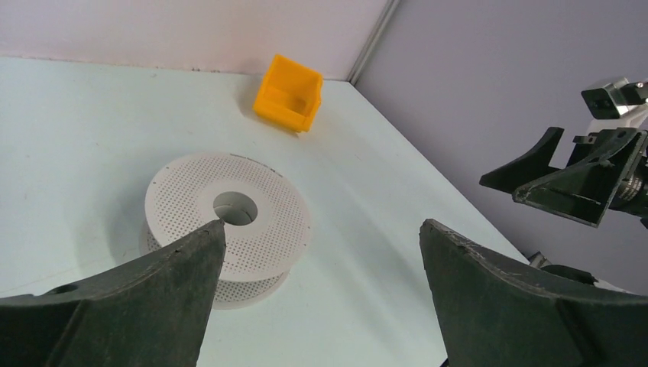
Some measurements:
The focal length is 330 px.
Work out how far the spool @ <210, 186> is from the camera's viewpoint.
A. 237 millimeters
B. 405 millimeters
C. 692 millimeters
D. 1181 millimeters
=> B
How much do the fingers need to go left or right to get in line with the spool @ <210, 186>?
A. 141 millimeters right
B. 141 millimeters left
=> B
